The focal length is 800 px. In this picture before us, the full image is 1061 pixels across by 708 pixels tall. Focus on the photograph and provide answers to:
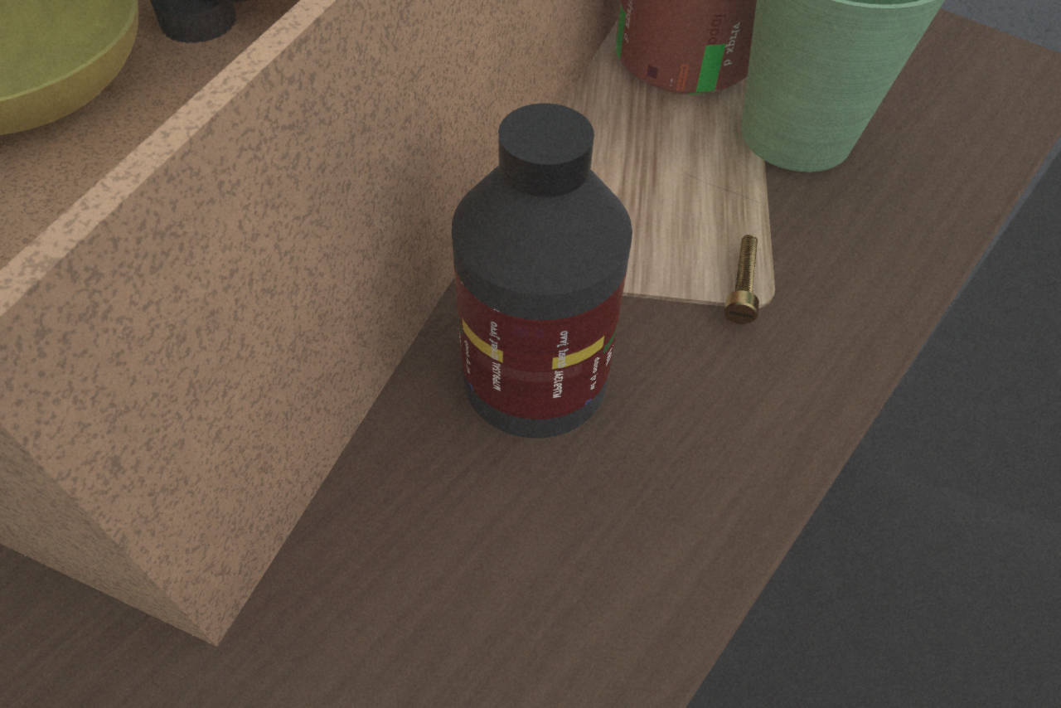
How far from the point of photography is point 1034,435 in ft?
4.26

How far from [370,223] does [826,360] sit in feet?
0.70

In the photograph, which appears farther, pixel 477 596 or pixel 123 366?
pixel 477 596

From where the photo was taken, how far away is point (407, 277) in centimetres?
33.6

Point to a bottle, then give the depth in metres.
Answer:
[540, 276], 0.261 metres

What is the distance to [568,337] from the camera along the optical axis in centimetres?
28.4

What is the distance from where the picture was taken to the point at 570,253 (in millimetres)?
260

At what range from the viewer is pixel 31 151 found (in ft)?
1.42

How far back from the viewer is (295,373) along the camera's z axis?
27.2 centimetres

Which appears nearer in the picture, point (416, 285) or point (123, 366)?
point (123, 366)

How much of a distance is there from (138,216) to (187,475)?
0.09m

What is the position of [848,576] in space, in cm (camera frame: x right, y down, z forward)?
(45.7, 32.0, 115.0)

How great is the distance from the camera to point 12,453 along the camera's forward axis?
0.18 meters

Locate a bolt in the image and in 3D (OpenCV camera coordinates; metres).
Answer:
(743, 298), at (0.096, -0.025, 0.363)

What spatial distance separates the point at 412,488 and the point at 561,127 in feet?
0.51

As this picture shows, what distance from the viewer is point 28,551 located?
290 millimetres

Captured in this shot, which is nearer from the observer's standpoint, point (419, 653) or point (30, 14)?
point (419, 653)

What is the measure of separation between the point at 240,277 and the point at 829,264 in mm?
292

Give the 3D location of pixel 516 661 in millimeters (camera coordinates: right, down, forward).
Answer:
(-5, 109, 283)
